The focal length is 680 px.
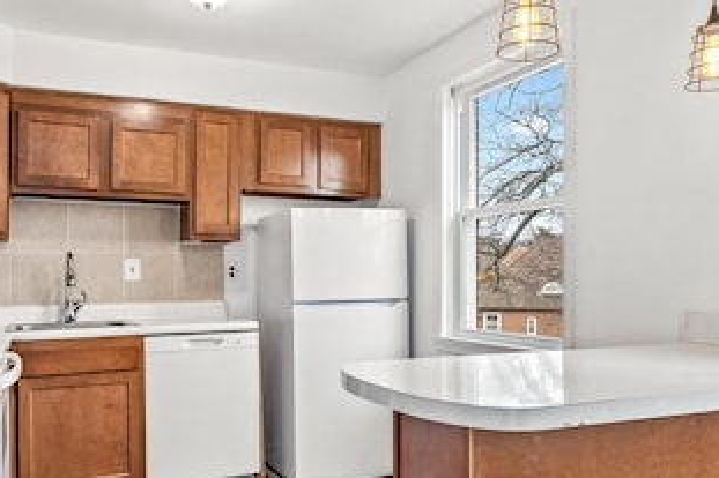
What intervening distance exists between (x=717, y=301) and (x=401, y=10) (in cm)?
190

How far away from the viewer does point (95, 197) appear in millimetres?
3503

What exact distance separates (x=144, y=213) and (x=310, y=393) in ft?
4.64

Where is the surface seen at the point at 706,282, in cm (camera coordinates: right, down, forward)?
(108, 15, 219)

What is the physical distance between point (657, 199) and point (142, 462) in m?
2.52

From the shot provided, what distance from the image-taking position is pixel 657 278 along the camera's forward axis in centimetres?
236

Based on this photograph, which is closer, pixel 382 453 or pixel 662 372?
pixel 662 372

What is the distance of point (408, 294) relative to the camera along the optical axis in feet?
12.6

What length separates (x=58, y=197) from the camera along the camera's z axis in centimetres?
350

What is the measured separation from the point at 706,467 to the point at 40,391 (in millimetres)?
2653

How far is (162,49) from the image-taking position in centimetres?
365

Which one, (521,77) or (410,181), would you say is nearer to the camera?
(521,77)

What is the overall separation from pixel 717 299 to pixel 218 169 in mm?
2519

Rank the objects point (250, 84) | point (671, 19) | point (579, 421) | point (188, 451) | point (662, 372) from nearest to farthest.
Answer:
1. point (579, 421)
2. point (662, 372)
3. point (671, 19)
4. point (188, 451)
5. point (250, 84)

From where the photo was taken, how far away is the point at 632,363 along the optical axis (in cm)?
170

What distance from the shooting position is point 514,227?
328 centimetres

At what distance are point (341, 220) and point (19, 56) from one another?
1793 millimetres

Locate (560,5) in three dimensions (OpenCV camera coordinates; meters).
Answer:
(0.80, -0.93, 2.88)

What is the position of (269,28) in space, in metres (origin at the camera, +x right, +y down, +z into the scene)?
(-0.46, -1.03, 3.43)

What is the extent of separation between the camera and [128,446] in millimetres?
3137

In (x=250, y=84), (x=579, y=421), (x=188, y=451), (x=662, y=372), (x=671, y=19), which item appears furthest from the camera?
(x=250, y=84)

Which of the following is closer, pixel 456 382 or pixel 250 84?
pixel 456 382

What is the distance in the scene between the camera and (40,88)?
335cm
